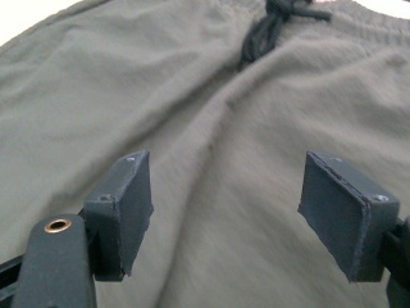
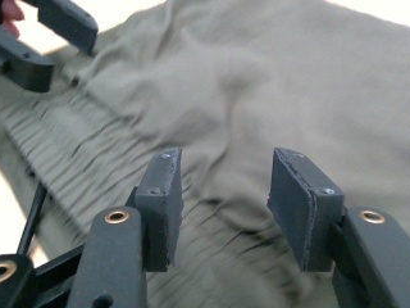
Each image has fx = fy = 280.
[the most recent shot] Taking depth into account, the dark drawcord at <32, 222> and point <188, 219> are 92 mm apart.
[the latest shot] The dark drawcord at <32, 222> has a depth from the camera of 161 mm.
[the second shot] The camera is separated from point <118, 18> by 302 mm.
